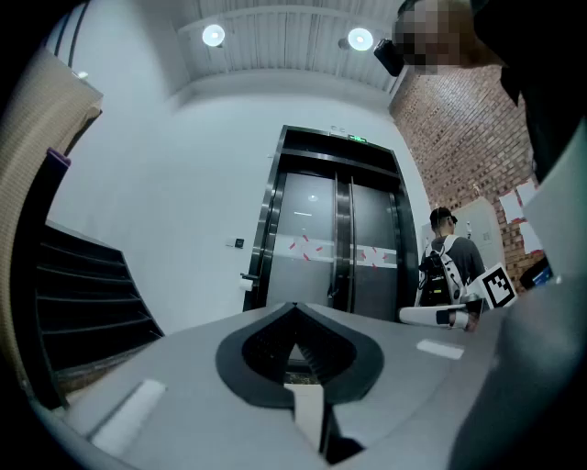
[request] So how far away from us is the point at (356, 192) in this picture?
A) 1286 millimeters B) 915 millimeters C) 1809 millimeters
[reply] C)
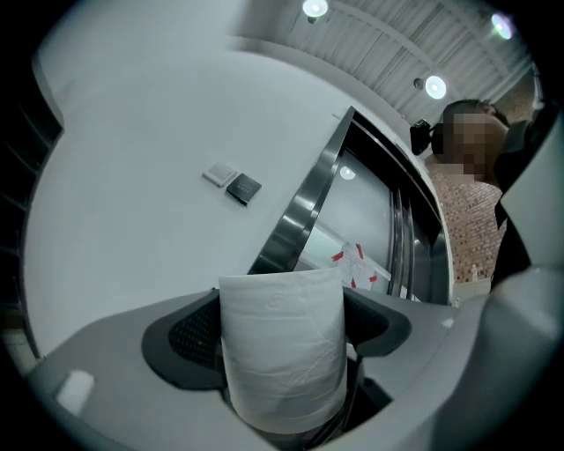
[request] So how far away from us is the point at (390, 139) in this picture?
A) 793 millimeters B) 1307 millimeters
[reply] B)
